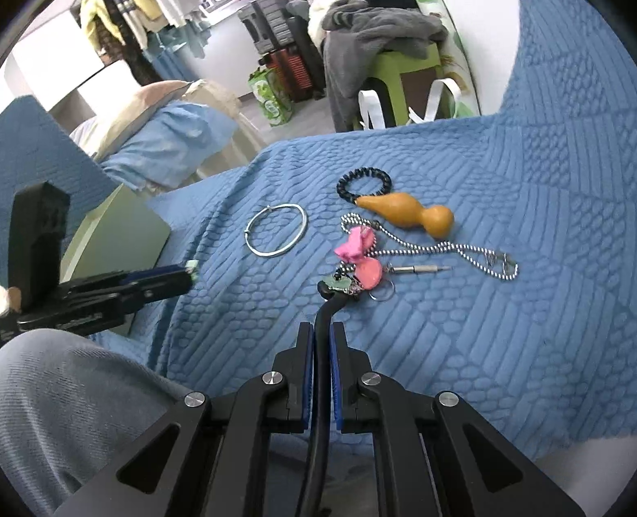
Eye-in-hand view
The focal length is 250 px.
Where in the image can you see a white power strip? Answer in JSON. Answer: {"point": null}
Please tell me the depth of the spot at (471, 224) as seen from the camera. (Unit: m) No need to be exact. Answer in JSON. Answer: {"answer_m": 0.19}
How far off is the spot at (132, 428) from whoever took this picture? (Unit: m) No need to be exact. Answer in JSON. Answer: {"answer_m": 0.12}
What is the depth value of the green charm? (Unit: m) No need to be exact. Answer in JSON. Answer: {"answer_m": 0.18}
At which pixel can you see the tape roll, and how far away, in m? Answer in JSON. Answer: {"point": null, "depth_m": null}
